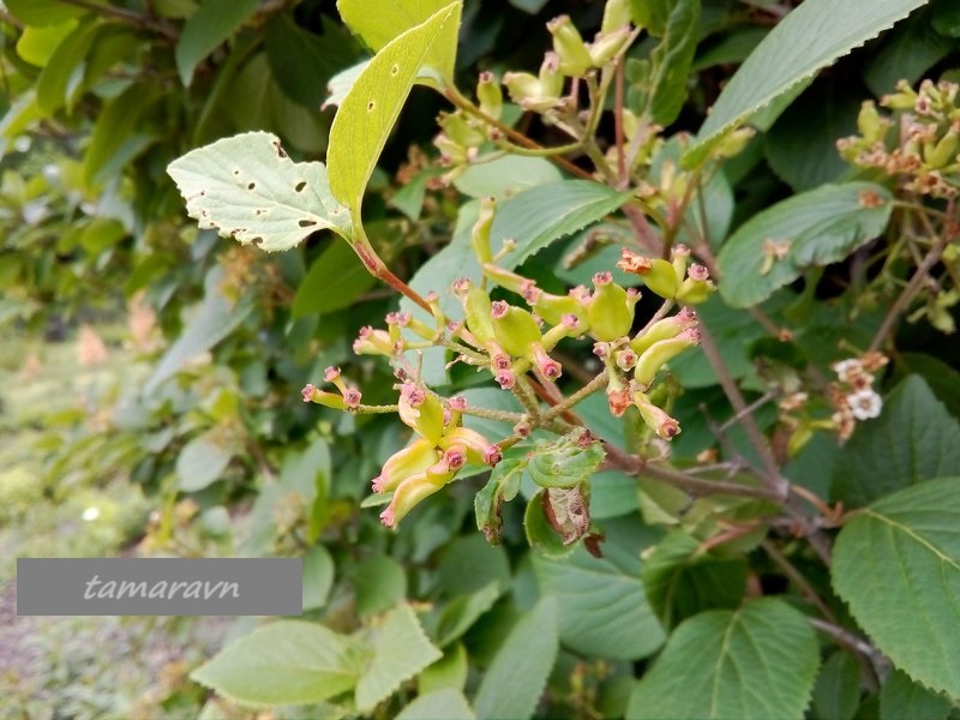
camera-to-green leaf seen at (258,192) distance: 18cm
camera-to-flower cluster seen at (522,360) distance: 17cm
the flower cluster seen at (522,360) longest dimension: 7cm
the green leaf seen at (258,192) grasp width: 2cm
